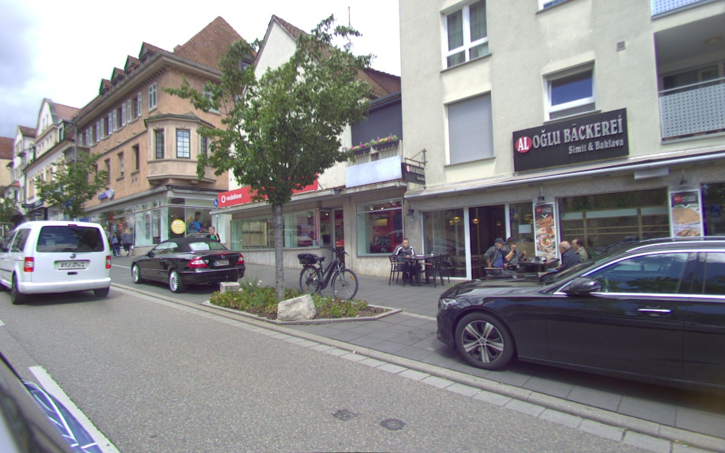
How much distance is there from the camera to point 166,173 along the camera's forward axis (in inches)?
787

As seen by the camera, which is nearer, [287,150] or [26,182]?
[287,150]

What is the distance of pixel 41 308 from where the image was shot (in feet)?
25.3

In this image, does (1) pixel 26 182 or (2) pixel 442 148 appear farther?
(1) pixel 26 182

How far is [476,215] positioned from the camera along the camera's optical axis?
1543 cm

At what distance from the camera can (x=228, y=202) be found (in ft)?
56.3

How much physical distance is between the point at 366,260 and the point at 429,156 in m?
4.08

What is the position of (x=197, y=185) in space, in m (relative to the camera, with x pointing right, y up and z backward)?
(-8.90, 2.18, -21.05)

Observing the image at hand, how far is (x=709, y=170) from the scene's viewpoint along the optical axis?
7.31 m

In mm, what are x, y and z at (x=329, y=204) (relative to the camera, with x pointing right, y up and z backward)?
(-1031, 768, -14209)

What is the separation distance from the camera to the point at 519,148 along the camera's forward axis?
9.46 metres

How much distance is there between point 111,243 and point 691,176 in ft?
40.0

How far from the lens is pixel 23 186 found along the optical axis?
143 ft

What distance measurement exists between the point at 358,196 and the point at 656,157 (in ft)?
27.1

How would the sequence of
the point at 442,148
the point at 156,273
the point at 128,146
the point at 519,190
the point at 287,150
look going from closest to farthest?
the point at 287,150 → the point at 519,190 → the point at 442,148 → the point at 156,273 → the point at 128,146

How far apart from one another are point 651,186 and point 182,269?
35.6 ft

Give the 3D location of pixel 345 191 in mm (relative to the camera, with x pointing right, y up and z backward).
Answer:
(-387, 1106, -12629)

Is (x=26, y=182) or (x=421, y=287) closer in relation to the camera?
(x=421, y=287)

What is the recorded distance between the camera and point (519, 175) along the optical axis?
9.59 m

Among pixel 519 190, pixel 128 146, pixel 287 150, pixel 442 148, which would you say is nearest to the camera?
pixel 287 150

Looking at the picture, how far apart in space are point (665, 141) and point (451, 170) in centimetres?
476

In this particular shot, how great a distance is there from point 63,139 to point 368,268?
3447cm

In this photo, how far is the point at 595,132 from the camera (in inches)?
332
